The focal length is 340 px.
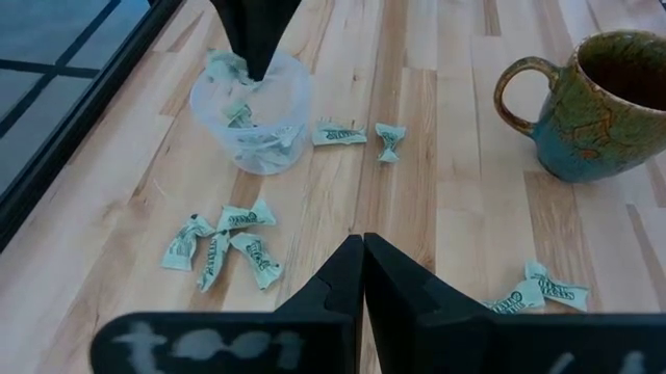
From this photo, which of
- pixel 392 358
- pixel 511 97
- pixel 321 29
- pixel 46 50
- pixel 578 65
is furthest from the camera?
pixel 46 50

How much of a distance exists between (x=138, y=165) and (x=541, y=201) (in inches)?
16.28

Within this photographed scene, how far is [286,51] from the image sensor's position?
1.492 feet

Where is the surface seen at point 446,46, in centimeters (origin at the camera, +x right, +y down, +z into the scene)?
(15.0, -19.4, 45.0)

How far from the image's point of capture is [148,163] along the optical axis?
361 millimetres

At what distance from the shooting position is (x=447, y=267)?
0.957ft

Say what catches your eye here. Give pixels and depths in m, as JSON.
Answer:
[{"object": "glazed mug", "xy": [593, 99], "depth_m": 0.251}]

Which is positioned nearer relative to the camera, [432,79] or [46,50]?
[432,79]

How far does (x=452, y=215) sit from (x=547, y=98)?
5.37 inches

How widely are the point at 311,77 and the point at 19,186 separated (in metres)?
0.33

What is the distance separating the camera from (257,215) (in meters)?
0.31

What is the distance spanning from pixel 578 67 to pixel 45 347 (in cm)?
47.8

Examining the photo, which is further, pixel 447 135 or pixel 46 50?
pixel 46 50

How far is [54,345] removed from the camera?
0.879 ft

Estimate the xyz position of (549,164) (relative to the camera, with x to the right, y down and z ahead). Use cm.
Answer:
(20.9, -2.5, 32.6)

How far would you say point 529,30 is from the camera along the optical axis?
1.517 feet

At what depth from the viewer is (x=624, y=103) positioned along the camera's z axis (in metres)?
0.24

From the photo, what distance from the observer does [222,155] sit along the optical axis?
0.36m
